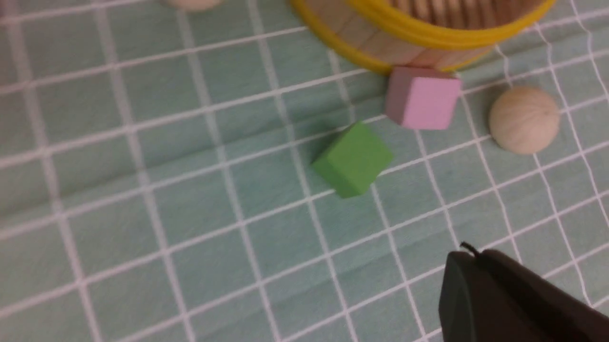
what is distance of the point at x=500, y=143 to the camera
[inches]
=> 13.1in
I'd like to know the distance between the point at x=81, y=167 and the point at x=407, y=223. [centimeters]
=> 21.8cm
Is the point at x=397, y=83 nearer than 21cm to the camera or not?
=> No
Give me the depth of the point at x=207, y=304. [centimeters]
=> 26.6cm
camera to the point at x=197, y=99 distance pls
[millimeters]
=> 281mm
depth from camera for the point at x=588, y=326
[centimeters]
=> 7.8cm
